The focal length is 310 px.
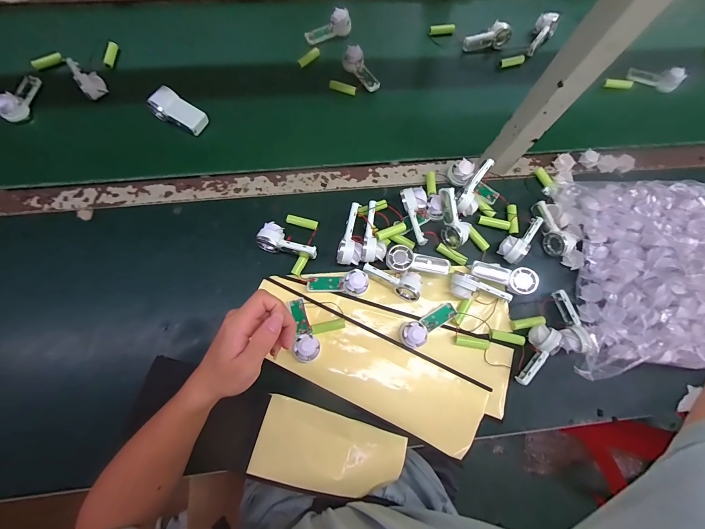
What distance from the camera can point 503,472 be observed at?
104.1cm

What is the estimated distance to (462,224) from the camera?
18.93 inches

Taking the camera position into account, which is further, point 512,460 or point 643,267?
point 512,460

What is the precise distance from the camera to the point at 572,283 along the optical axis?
49.5cm

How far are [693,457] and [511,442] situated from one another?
1.041 m

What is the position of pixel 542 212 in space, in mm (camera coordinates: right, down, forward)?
(307, -84, 502)

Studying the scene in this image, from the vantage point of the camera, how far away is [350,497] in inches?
16.37

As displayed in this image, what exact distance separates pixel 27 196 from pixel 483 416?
30.27 inches

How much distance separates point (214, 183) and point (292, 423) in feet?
1.292

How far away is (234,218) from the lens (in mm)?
500

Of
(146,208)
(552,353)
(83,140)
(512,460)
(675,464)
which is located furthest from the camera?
(512,460)

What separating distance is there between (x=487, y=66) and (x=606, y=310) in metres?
0.506

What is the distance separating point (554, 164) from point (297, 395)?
57.6 centimetres

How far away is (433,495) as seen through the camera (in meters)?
0.473

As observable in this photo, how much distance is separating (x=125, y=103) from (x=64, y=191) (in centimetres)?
20.4

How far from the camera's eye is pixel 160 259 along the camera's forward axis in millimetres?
472

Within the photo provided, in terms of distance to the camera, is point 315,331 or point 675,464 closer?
point 675,464

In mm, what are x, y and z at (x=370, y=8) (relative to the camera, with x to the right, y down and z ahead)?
(38, -526, 637)

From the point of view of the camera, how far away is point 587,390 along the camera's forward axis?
0.454 metres

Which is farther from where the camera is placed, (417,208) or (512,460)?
(512,460)

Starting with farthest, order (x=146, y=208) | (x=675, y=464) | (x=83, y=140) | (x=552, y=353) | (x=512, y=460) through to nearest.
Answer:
(x=512, y=460) > (x=83, y=140) > (x=146, y=208) > (x=552, y=353) > (x=675, y=464)

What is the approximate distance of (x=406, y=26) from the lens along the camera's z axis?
2.058ft

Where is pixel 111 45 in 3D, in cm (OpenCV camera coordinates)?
(-44.3, -40.3, 57.0)
